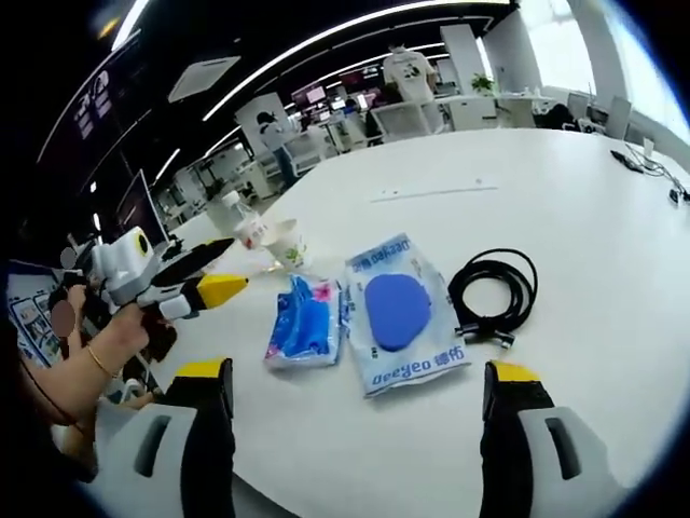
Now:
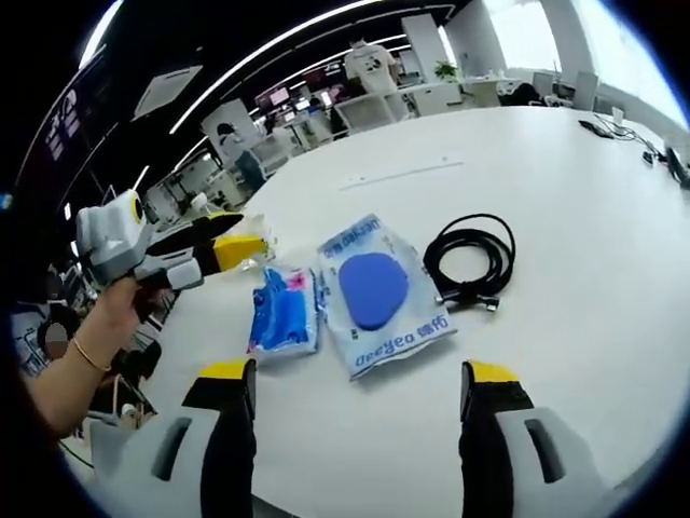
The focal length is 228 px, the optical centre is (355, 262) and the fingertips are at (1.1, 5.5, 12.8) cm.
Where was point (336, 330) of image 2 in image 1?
[357, 347]
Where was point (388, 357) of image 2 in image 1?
[404, 380]
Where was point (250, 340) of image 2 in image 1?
[270, 344]
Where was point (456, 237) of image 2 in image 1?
[482, 268]
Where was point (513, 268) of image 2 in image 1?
[533, 307]
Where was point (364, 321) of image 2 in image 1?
[385, 341]
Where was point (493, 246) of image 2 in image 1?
[516, 282]
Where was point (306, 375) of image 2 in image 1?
[324, 385]
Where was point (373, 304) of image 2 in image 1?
[395, 326]
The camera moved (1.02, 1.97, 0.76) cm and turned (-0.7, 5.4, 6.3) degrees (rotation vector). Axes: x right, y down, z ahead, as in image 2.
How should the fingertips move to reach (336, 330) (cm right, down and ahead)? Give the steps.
In image 1: (357, 347)
Lens distortion: too large to triangulate
Depth by eye: about 23.4 cm
Right of the camera: about -2.0 cm
Down from the camera: about 7.2 cm
Offset = (right, down, depth) - fingertips = (-2.0, 7.2, 23.4) - (1.1, 5.5, 12.8) = (-3.1, 1.7, 10.6) cm
Would closing now pinch that exact spot? no
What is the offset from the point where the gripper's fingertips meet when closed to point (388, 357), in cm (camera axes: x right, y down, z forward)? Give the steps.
In image 1: (404, 380)
Lens distortion: too large to triangulate
Depth by eye: about 17.8 cm
Right of the camera: about 2.7 cm
Down from the camera: about 7.9 cm
Offset = (right, down, depth) - fingertips = (2.7, 7.9, 17.8) - (1.1, 5.5, 12.8) = (1.6, 2.4, 5.0) cm
Would closing now pinch that exact spot? no
